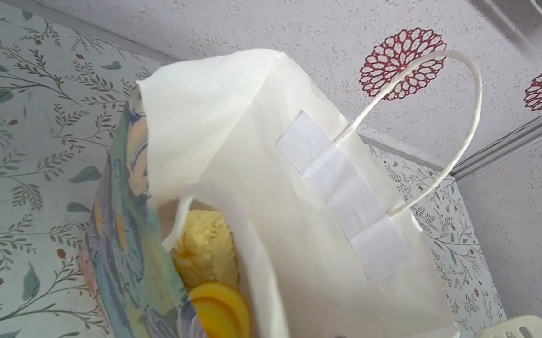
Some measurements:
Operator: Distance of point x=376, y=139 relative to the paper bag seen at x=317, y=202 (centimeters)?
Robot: 57.6 centimeters
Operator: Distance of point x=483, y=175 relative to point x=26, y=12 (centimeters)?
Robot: 105.5 centimeters
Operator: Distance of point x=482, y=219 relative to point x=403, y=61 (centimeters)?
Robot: 54.9 centimeters
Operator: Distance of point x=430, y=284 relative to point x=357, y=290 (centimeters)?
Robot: 6.2 centimeters
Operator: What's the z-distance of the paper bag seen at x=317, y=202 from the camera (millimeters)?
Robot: 256 millimeters
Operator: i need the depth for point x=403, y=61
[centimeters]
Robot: 59.0 centimeters
